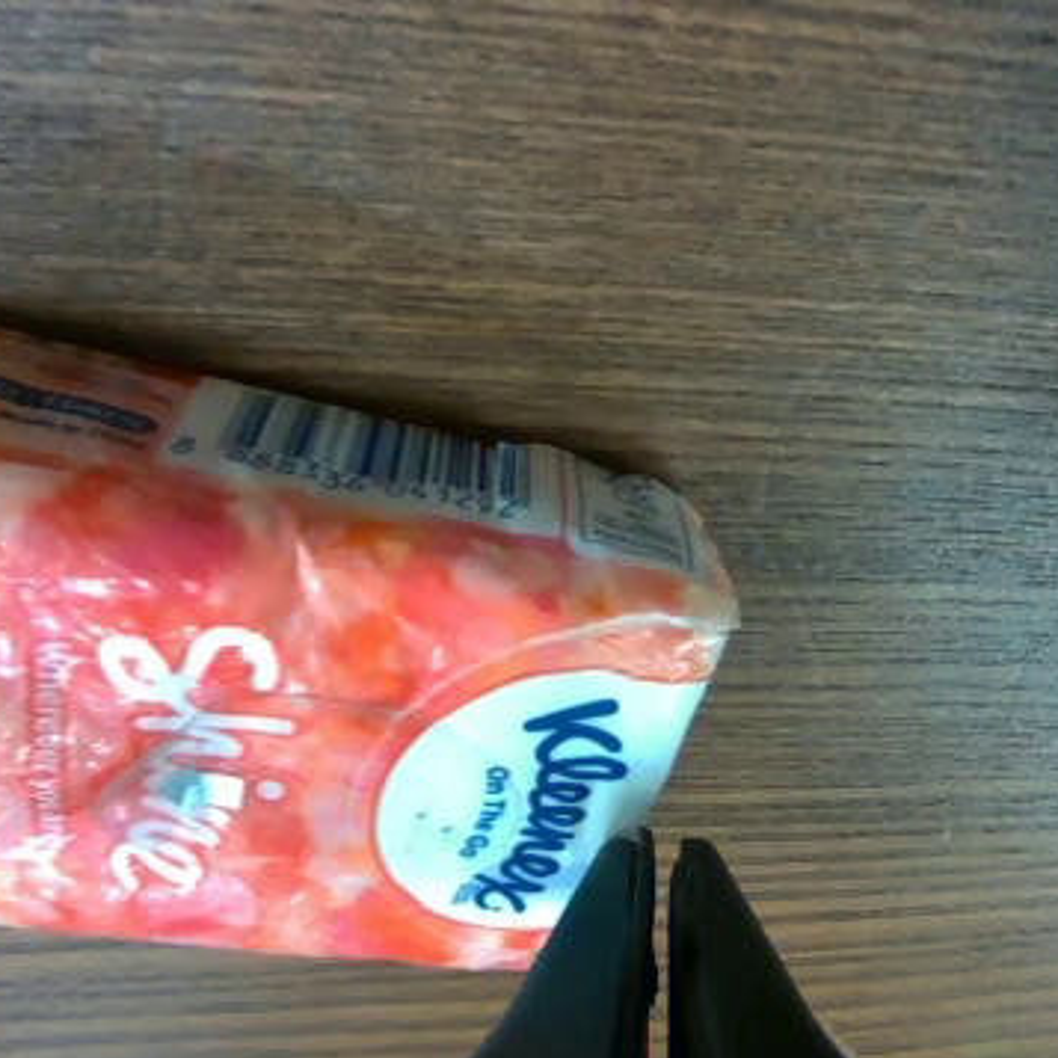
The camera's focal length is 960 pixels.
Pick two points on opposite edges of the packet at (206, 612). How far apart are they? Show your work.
True size ≈ 5.3 cm
Edges: (134, 935), (257, 388)
Size in pixels = √((257 − 134)² + (935 − 388)²) = 561 px
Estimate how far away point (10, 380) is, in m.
0.08
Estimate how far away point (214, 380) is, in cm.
8.8
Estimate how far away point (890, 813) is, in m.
0.14
